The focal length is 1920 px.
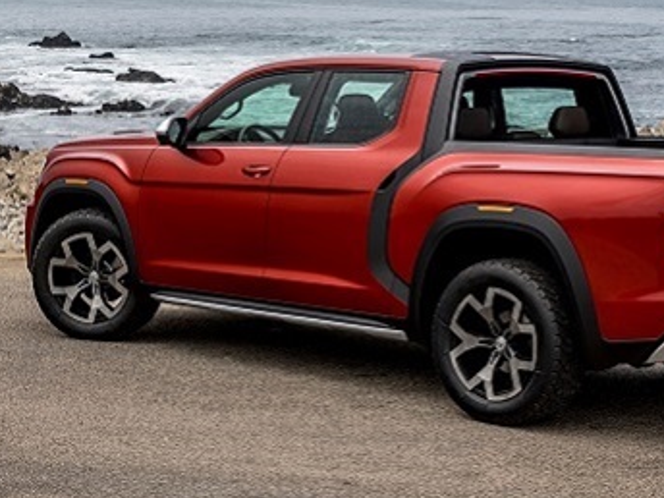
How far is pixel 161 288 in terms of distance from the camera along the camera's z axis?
10594 mm

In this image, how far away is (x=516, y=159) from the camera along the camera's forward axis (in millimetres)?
8641

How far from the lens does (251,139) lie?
1019 cm

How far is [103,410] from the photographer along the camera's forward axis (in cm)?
906

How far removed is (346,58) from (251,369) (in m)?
1.76

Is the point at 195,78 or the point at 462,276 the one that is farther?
the point at 195,78

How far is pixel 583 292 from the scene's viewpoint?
8.36 metres

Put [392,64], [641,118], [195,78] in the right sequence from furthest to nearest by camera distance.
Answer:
[195,78] > [641,118] > [392,64]

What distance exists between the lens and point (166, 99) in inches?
2532

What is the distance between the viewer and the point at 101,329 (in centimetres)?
1101

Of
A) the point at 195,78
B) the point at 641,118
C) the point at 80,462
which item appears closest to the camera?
the point at 80,462

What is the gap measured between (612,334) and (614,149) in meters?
0.81

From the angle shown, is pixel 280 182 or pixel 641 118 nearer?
pixel 280 182

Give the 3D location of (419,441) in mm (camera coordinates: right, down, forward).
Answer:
(386, 844, 8447)

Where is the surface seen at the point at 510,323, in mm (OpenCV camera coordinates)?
(811, 338, 8709)

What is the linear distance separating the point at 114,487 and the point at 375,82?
2.90 m

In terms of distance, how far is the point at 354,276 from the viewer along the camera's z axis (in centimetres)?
938

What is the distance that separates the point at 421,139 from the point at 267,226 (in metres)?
1.09

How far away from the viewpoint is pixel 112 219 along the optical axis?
1091 centimetres

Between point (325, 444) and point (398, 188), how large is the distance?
1.46 metres

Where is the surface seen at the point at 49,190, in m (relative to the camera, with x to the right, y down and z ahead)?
(-1.64, -0.34, 11.19)

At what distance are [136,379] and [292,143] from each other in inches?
57.2

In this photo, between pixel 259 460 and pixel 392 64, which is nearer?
pixel 259 460
